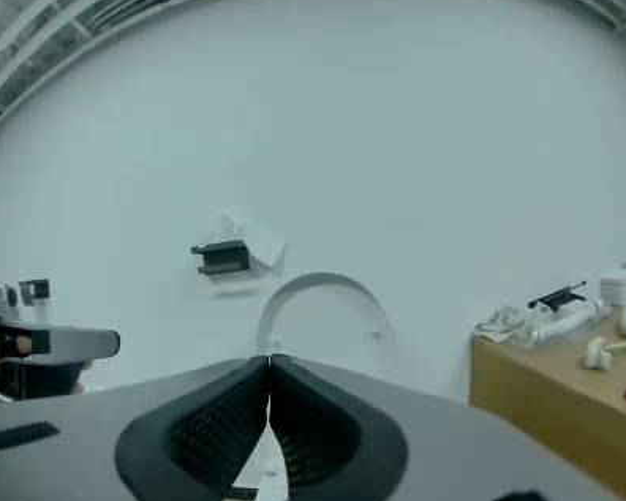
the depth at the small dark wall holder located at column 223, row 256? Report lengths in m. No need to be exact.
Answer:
about 0.76 m
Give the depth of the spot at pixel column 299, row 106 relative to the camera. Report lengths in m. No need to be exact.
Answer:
about 0.82 m
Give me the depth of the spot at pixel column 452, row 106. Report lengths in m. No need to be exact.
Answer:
about 0.82 m
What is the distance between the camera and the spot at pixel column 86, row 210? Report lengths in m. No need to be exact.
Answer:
about 0.81 m
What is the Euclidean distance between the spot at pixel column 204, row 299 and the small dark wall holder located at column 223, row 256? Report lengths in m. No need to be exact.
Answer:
about 0.18 m
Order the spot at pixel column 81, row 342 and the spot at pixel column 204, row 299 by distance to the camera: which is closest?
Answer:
the spot at pixel column 81, row 342
